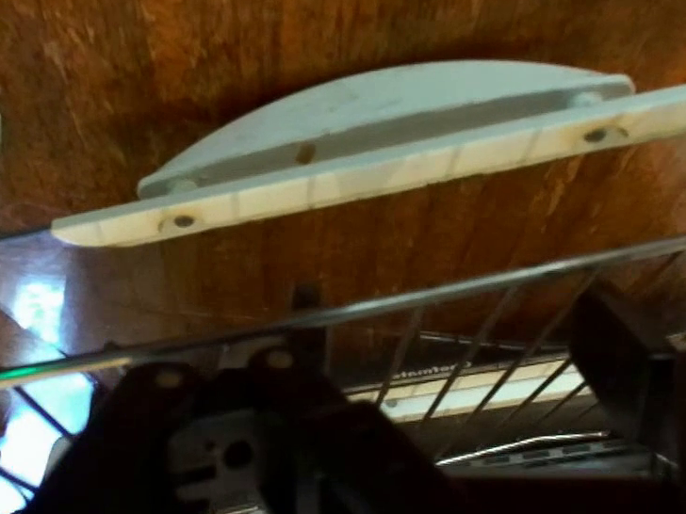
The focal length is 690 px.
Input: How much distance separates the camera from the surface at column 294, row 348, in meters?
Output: 0.128
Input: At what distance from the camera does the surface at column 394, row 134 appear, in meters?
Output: 0.204
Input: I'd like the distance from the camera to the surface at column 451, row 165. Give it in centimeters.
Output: 19.6
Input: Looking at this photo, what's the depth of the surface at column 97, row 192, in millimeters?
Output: 249
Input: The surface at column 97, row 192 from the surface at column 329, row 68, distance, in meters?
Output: 0.099
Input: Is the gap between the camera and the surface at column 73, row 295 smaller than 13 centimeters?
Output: nope
